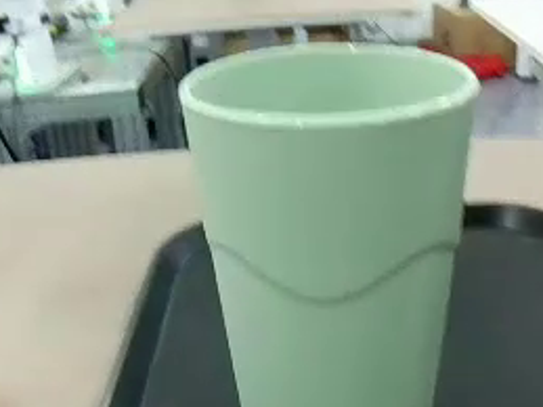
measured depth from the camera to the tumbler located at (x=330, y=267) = 205 millimetres
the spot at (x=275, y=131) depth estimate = 188 millimetres
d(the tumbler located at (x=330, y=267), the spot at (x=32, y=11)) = 1493 millimetres
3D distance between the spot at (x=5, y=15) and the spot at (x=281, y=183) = 1519 millimetres
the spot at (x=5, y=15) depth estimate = 1541 millimetres
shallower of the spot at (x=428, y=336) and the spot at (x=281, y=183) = the spot at (x=281, y=183)
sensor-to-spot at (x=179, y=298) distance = 426 millimetres
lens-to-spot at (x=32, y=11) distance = 1535 millimetres
